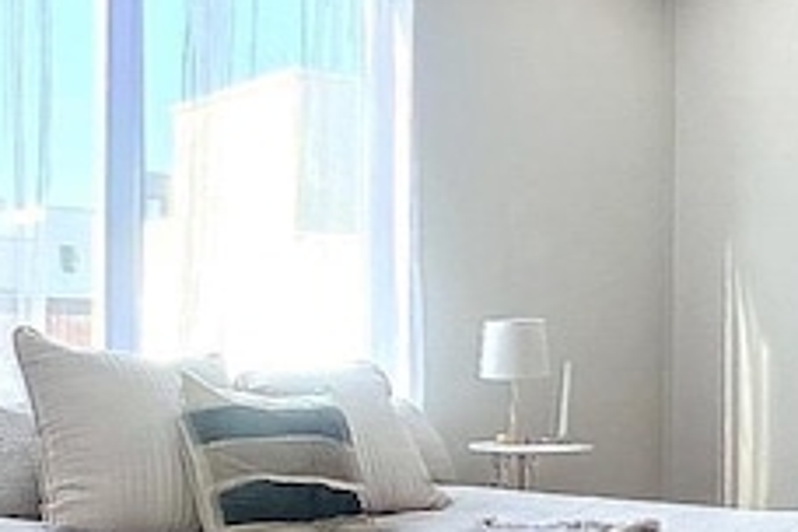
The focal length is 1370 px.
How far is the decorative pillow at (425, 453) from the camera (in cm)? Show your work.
Edges: (401, 398), (444, 500)
Physical span ≈ 32.3 cm
Span in the image = √((444 - 401)² + (500 - 398)²) = 111 px
Depth = focal length · physical span / span in the image = 1370 · 32.3 / 111 = 398.7 cm
